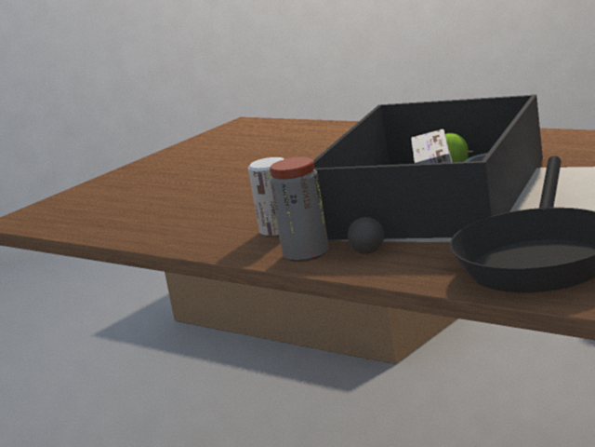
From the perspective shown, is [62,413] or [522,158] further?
[62,413]

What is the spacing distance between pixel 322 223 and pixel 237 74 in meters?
2.646

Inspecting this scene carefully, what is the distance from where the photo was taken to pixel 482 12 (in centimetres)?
455.1

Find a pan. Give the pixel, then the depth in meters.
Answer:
[530,245], 1.753 meters

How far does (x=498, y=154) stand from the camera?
186.1cm

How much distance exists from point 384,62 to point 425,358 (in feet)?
5.602

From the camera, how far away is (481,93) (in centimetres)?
464.1

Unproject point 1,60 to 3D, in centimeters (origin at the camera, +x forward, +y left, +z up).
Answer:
(424.5, 105.6, 58.2)

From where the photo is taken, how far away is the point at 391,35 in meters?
4.505

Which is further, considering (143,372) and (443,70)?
(443,70)

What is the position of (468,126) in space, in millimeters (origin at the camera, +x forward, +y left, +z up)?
(2190, -314, 179)

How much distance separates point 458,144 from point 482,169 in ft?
1.151

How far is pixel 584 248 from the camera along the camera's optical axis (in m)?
1.709

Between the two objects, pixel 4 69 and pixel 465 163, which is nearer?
pixel 465 163

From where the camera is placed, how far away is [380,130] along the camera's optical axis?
223.5cm

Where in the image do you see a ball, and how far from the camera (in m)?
[365, 235], 1.814 m

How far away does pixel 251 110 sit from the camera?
4477mm

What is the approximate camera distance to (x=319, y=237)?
1.851 m

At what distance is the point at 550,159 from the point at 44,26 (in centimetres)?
274.5
